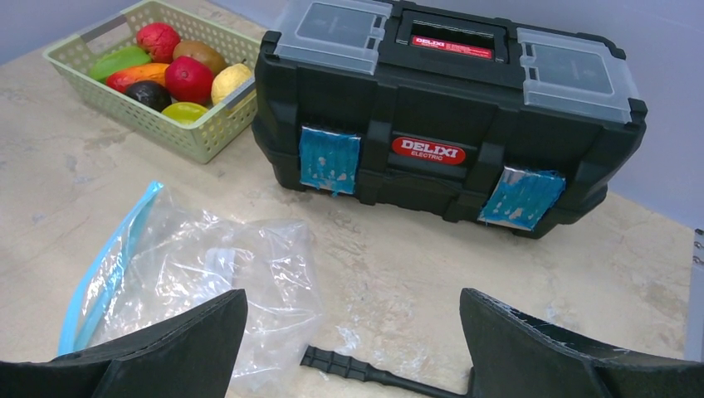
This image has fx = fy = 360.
How far is the green basket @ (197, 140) beyond where the jaws currently end, along the gripper axis? No need to be exact.
Answer: About 33 centimeters along the axis.
Operator question: is the green basket on the right of the gripper?
Answer: No.
